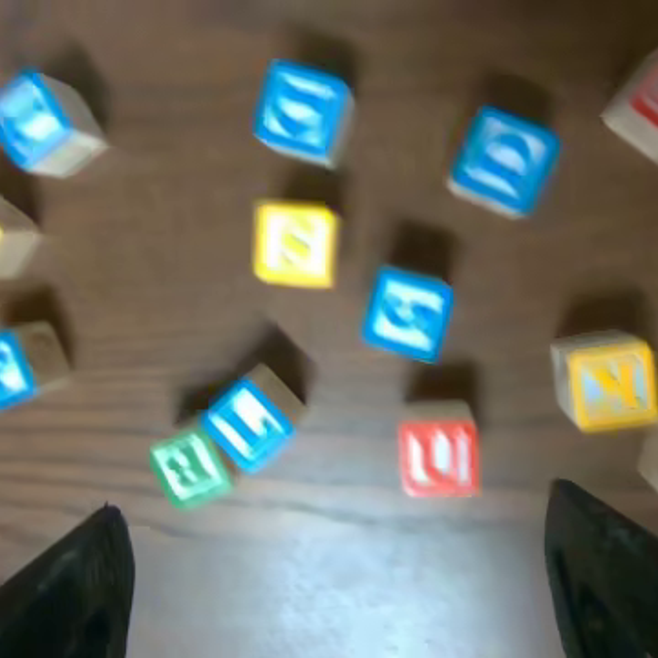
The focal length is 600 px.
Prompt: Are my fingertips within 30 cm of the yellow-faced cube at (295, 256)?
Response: yes

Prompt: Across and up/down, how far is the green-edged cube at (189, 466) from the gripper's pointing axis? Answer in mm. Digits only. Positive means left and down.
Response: 57, 91

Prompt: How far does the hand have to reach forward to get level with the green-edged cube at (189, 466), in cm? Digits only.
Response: 13.6

